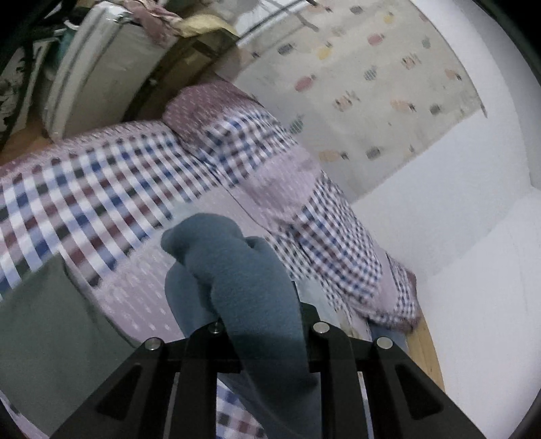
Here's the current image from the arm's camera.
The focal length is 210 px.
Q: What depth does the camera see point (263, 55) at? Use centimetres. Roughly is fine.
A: Roughly 85 cm from the viewpoint.
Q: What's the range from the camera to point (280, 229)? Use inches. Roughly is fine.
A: I'd estimate 31 in.
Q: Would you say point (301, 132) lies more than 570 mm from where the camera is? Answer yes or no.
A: Yes.
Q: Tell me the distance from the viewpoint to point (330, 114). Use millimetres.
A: Roughly 985 mm.
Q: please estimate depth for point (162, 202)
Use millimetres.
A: 447 mm from the camera.
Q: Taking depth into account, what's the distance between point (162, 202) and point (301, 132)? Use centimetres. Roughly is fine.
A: approx 91 cm
